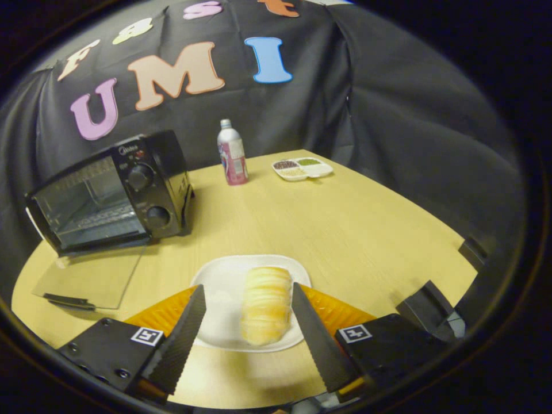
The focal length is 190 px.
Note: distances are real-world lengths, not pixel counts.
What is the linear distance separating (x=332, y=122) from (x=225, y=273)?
86.0 centimetres

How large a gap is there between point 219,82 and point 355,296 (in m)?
0.825

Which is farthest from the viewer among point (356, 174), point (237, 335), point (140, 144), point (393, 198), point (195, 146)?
point (195, 146)

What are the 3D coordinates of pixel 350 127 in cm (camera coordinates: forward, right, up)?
(78.8, 37.1, 43.6)

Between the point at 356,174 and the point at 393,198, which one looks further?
the point at 356,174

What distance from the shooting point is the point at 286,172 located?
51.3 centimetres

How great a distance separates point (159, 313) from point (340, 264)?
224 millimetres

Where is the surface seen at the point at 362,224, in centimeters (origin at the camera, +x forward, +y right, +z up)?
(31.3, 15.7, -3.4)

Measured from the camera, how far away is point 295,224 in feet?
1.094

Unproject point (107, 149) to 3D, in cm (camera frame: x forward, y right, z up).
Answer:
(17.8, -23.8, 10.1)

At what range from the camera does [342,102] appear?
0.728 m

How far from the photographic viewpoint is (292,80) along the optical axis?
2.028ft

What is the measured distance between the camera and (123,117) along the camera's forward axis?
0.490 m

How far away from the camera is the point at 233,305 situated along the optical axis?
0.593 ft

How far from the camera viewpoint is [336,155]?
2.871 ft

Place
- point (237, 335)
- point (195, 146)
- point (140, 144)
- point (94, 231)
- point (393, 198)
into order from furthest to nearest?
point (195, 146) → point (393, 198) → point (94, 231) → point (140, 144) → point (237, 335)

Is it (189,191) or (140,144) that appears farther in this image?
(189,191)

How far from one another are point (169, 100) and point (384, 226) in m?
0.822

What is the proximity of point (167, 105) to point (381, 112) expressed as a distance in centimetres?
85.3

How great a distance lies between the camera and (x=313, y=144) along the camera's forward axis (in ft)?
2.676

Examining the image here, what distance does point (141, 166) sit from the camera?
0.672 feet

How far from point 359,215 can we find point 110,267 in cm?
47.3

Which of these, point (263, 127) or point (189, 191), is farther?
point (263, 127)
